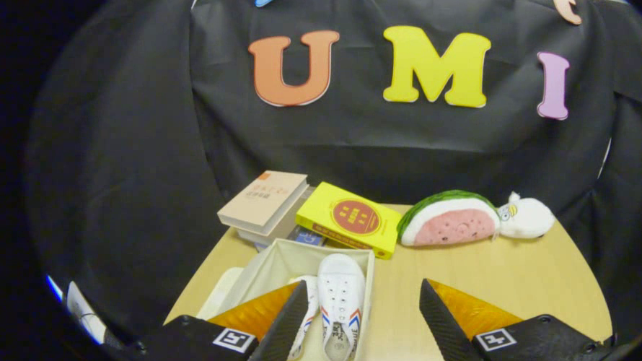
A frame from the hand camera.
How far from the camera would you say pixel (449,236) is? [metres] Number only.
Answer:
0.509
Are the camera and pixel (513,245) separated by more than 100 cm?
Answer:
No.
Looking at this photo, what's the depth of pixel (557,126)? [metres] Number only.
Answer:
0.489
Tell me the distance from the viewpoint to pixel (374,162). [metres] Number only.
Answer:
0.771
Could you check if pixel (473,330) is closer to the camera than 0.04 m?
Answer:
No.
